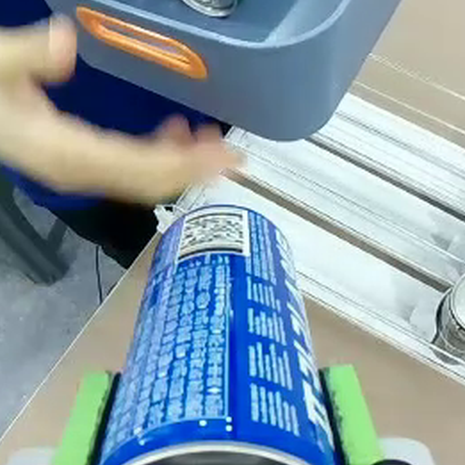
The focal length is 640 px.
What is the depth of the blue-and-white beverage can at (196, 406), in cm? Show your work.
True size ≈ 4.5 cm
Endpoints: (107, 406), (326, 406)
Apparent size = 326 − 107 = 219 px
Distance from the camera = focal length × true size ÷ apparent size = 640 × 4.5 ÷ 219 = 13.2 cm
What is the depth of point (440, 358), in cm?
52.9
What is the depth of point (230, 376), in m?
0.119
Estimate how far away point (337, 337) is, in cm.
56.7
